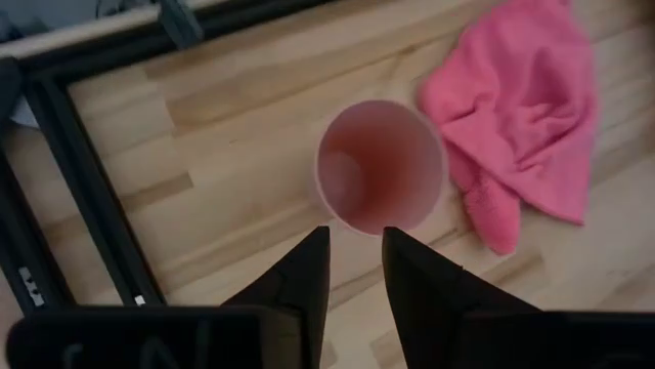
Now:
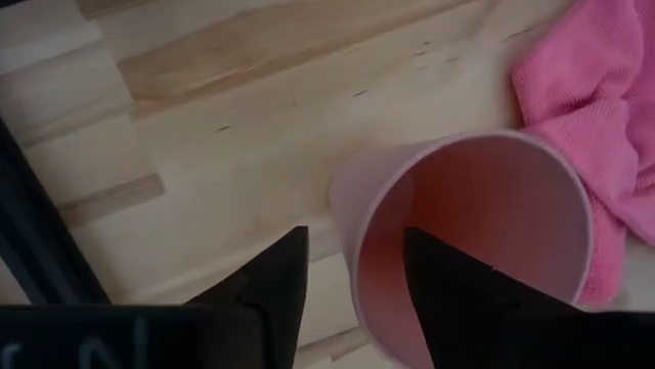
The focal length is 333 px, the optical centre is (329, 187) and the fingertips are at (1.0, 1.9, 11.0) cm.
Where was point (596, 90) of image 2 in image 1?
[473, 106]
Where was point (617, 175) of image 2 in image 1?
[498, 157]
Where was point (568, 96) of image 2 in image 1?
[456, 110]
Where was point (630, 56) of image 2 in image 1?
[490, 86]
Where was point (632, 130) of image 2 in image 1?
[505, 131]
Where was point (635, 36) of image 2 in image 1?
[489, 74]
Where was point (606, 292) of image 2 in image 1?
[510, 241]
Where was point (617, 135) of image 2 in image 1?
[492, 132]
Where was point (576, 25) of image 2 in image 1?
[452, 67]
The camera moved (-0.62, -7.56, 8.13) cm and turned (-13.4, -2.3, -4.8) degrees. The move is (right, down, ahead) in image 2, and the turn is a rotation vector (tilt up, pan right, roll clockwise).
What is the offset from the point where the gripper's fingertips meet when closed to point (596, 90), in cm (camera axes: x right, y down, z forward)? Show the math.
Same point in image 1: (473, 106)
Lens distortion: small
With the camera's turn undone = (473, 106) rotated by (13.4, 2.3, 4.8) degrees = (513, 29)
Disparity in x = 513 - 596 = -83 px
Pixels from centre = 513 - 329 = 184 px
Depth = (focal length × move right - pixels from centre × move ahead) / disparity = (333 × (-0.62) - 184 × 8.13) / (-83) = (-206.46 - 1495.92) / (-83) = -1702.38 / (-83) = 20.5 cm
Right of the camera ≈ 16.7 cm
Down from the camera ≈ -6.1 cm
Offset = (right, down, depth) - fingertips = (16.7, -6.1, 20.5) - (1.0, 1.9, 11.0) = (15.7, -8.0, 9.5) cm
Would the fingertips close on that exact spot? no
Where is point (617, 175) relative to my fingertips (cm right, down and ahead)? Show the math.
Same point in image 1: (498, 157)
Lens distortion: small
With the camera's turn undone = (498, 157) rotated by (13.4, 2.3, 4.8) degrees = (529, 90)
Disparity in x = 529 - 617 = -88 px
Pixels from centre = 529 - 329 = 200 px
Depth = (focal length × move right - pixels from centre × move ahead) / disparity = (333 × (-0.62) - 200 × 8.13) / (-88) = (-206.46 - 1626) / (-88) = -1832.46 / (-88) = 20.8 cm
Right of the camera ≈ 18.3 cm
Down from the camera ≈ -0.8 cm
Offset = (right, down, depth) - fingertips = (18.3, -0.8, 20.8) - (1.0, 1.9, 11.0) = (17.3, -2.7, 9.8) cm
Would the fingertips close on that exact spot? no
